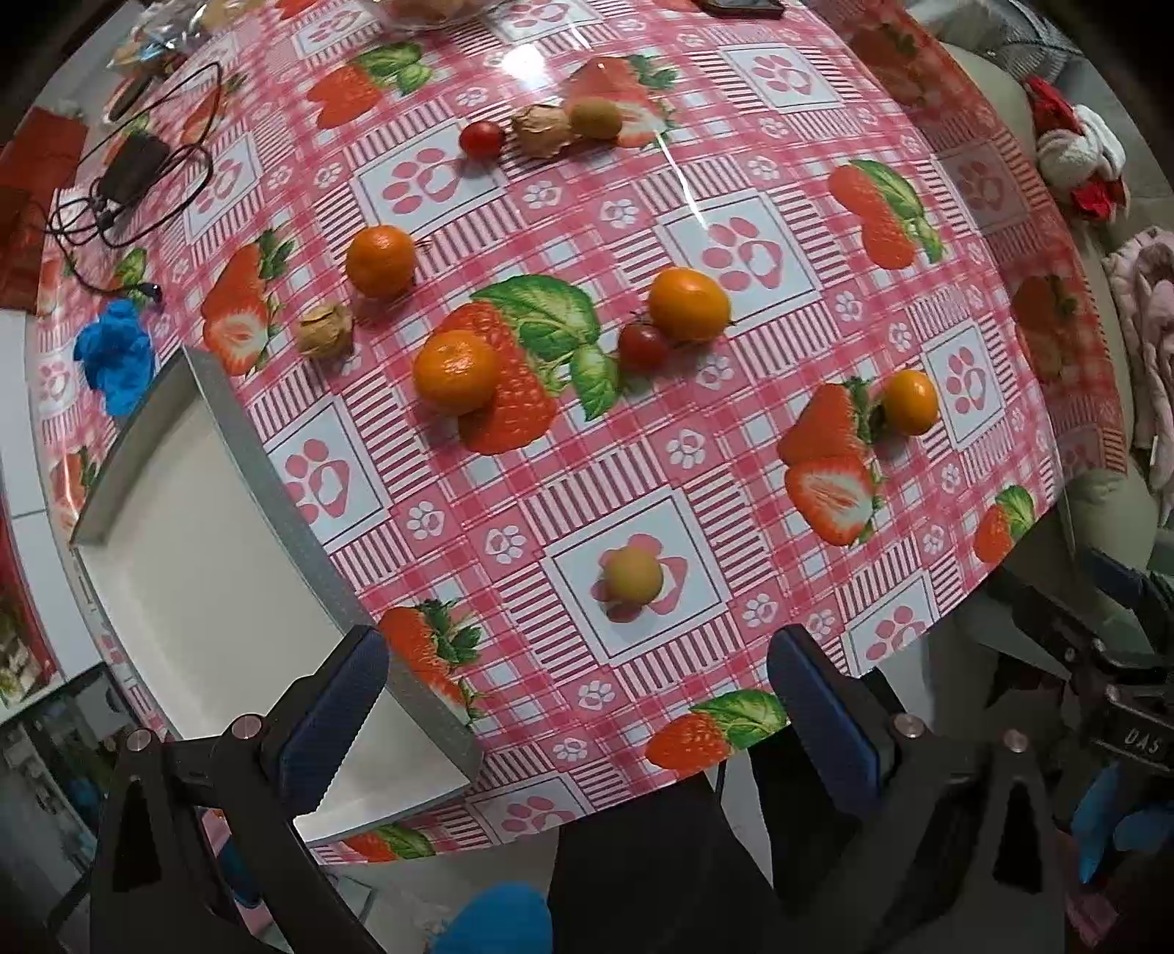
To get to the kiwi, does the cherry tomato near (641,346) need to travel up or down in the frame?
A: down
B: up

B

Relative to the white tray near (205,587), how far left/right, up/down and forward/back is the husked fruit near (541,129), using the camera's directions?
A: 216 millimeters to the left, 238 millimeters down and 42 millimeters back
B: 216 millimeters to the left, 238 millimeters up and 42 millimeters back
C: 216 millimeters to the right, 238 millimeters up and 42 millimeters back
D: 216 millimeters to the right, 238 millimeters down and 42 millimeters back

C

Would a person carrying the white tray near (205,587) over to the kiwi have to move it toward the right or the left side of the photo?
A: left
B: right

B

